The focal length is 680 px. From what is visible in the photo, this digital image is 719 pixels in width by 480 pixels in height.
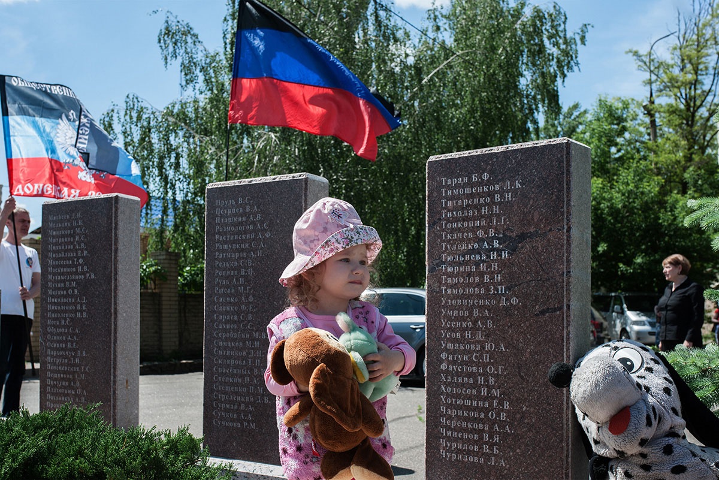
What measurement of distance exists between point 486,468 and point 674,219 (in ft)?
63.5

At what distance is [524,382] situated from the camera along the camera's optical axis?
4078 millimetres

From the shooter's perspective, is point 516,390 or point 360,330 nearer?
point 360,330

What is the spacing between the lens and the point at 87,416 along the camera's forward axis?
14.5 feet

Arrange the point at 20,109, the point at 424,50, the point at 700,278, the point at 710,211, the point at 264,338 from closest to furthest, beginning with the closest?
1. the point at 710,211
2. the point at 264,338
3. the point at 20,109
4. the point at 424,50
5. the point at 700,278

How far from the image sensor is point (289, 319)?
8.73ft

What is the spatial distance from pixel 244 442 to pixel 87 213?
2.78 m

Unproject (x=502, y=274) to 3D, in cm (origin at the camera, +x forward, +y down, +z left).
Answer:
(422, 22, -89)

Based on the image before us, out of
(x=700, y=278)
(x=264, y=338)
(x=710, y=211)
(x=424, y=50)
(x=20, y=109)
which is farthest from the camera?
(x=700, y=278)

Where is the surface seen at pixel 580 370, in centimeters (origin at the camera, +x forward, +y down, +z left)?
(290, 56, -95)

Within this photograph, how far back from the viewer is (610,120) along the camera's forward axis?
31.3m

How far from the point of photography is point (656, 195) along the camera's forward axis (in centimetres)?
2200

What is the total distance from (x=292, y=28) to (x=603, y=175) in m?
23.2

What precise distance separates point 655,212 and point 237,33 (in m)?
18.3

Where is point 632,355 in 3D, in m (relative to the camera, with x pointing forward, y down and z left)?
(3.20, 0.55, -1.29)

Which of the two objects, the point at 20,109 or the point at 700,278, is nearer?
the point at 20,109

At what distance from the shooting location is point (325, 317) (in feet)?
8.86

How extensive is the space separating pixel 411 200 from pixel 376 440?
38.9 feet

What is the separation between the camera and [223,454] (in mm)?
5336

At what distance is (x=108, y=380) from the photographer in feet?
20.0

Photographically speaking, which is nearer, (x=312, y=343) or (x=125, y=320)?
(x=312, y=343)

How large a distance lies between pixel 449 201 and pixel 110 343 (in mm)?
3463

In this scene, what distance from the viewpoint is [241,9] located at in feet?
22.7
